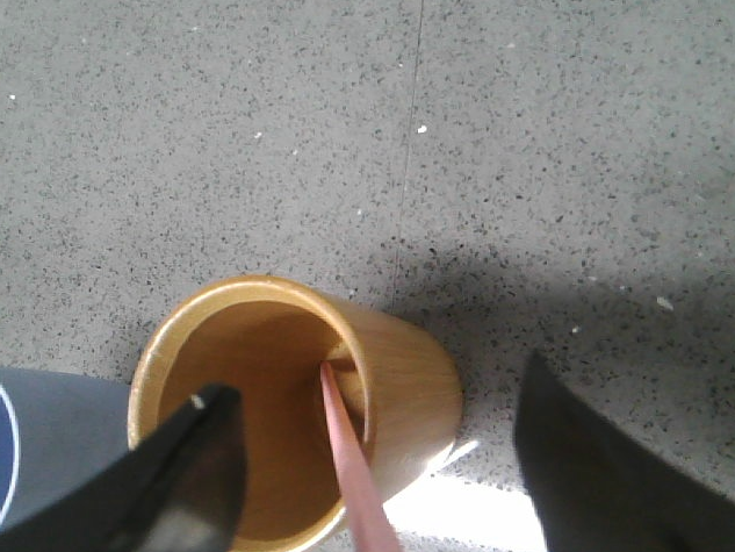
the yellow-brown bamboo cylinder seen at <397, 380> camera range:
17 cm
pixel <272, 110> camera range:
34 cm
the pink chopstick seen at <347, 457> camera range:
14 cm
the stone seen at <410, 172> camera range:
30 cm
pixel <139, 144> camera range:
37 cm
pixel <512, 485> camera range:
26 cm
